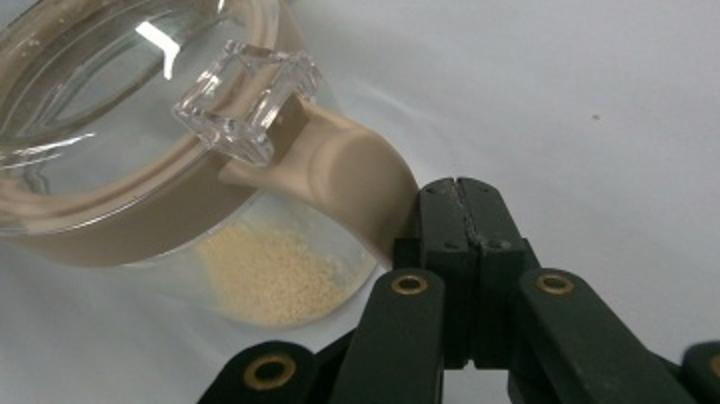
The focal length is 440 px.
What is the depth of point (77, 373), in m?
0.164
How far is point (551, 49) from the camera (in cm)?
18.8
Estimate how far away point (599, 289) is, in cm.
13.9
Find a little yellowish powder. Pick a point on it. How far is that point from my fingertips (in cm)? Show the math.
Where the fingertips would meet: at (455, 227), depth ≈ 11.2 cm
Little yellowish powder: at (277, 289), depth ≈ 16.0 cm
Ahead = object depth − fingertip depth = 16.0 − 11.2 = 4.8 cm
Right of the fingertips ≈ -6.2 cm
Down from the fingertips ≈ 2.7 cm
Straight-line distance = √(ahead² + right² + down²) = √(4.8² + (-6.2)² + 2.7²) = 8.3 cm
